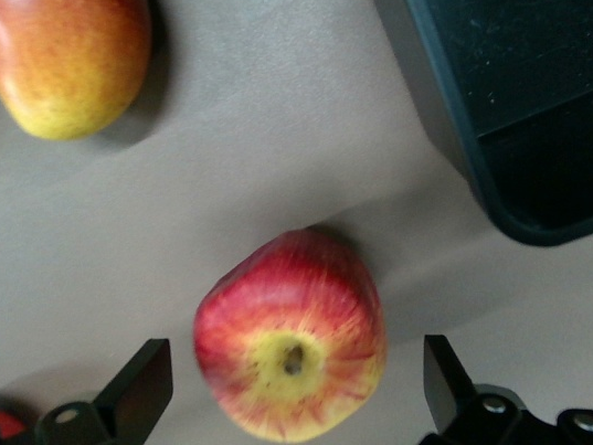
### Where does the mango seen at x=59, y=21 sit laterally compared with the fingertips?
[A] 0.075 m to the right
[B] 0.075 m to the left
[B]

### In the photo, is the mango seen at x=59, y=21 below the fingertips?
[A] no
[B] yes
[A]

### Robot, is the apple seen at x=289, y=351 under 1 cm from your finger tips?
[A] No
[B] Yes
[A]

